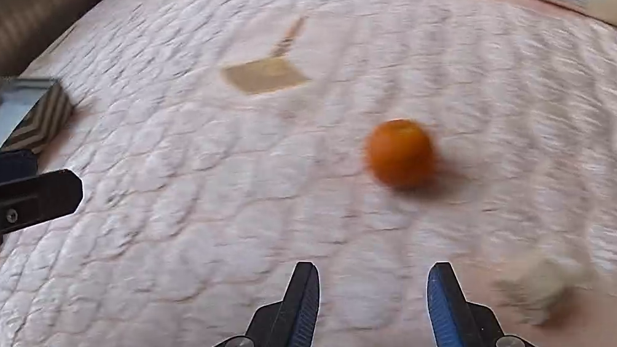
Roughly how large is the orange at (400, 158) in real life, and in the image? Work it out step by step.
True size: about 3.2 cm
Edge pixels: (400, 119), (400, 188)
Apparent size = 188 - 119 = 69 px
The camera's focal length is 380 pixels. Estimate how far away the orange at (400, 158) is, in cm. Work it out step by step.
Distance from the camera = focal length * true size / apparent size = 380 * 3.2 / 69 = 17.6 cm
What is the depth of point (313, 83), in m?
0.24
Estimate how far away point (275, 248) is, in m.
0.17
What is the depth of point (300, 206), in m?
0.18
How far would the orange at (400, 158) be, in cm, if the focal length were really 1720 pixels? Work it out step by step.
Distance from the camera = focal length * true size / apparent size = 1720 * 3.2 / 69 = 79.8 cm
